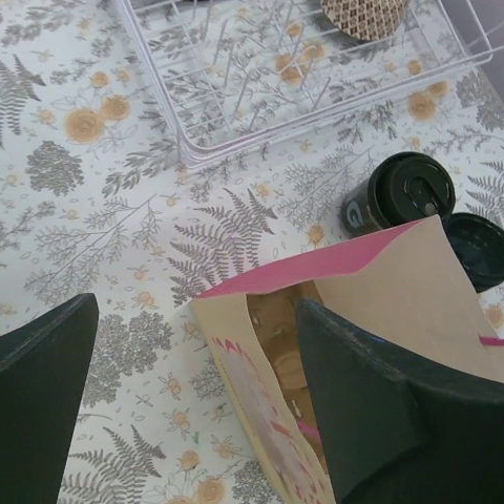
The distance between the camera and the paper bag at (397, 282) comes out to 19.8 centimetres.
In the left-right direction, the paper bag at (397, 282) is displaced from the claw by 9.7 centimetres to the right.
